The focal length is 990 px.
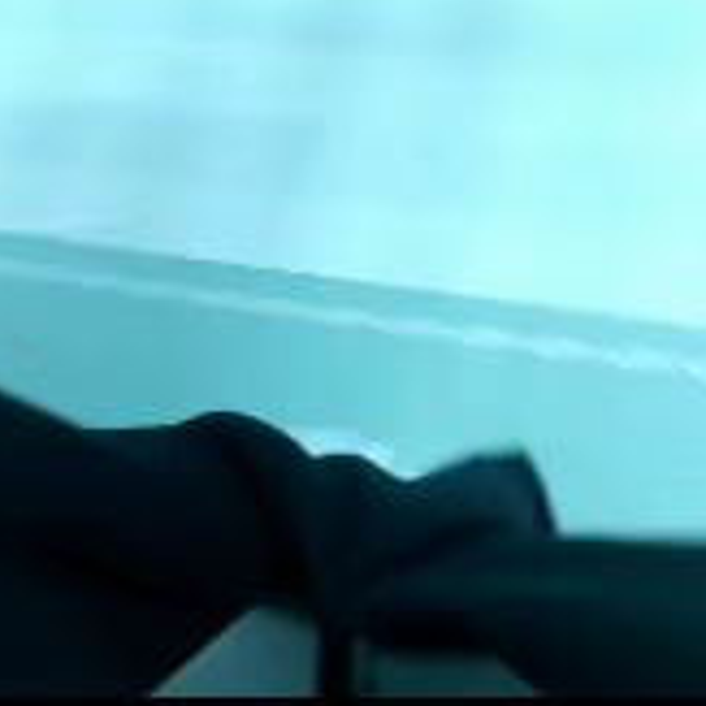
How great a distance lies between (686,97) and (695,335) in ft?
0.376

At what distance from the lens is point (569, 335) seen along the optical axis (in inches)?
18.52

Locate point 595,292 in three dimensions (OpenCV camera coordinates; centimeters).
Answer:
(11.4, -2.8, 47.1)

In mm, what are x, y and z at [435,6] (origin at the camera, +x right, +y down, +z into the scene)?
(42, -179, 520)

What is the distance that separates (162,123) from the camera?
1.819 ft

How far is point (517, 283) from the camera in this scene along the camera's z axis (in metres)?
0.482

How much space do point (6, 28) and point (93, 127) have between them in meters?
0.093

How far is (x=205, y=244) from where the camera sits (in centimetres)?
53.2

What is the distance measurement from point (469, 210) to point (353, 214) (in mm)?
60

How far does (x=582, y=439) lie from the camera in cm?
45.9

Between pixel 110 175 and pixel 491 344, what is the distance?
9.33 inches

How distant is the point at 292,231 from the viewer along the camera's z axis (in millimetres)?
521

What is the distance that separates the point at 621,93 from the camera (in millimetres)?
485

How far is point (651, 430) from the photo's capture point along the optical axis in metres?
0.451

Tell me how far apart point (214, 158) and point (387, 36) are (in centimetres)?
11.2

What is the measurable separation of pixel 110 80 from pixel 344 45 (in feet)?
0.456

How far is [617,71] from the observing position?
487 mm

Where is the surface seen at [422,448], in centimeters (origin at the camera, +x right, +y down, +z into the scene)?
(3.3, 4.6, 47.8)
